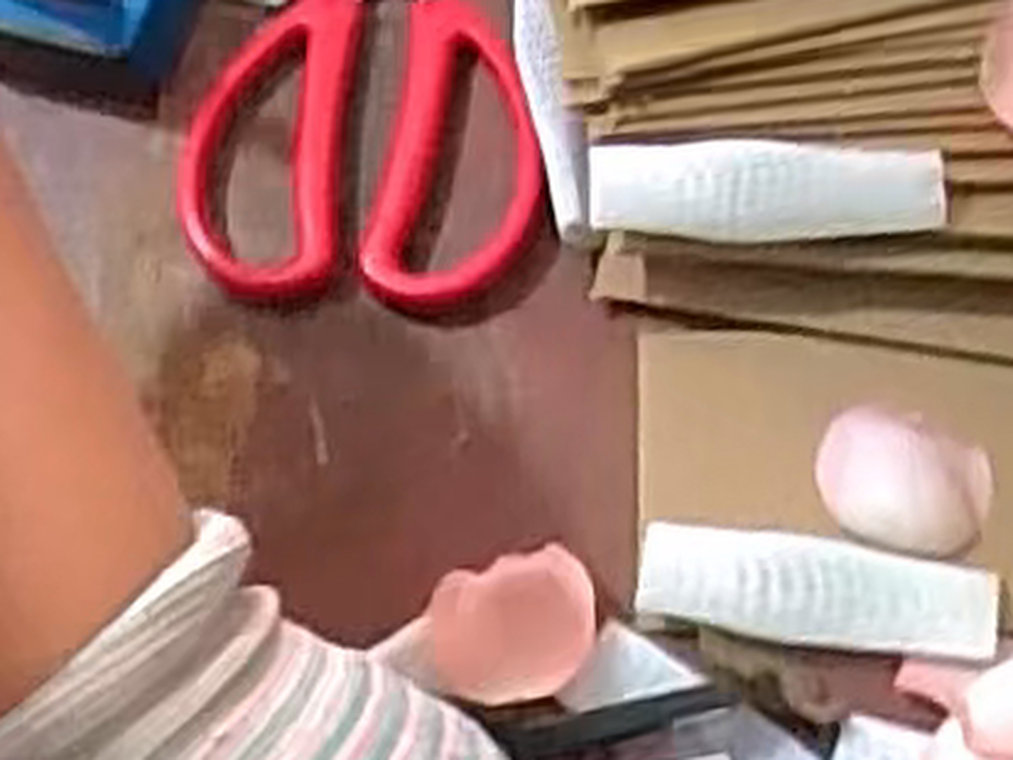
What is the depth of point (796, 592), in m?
0.419
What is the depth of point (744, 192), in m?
0.429
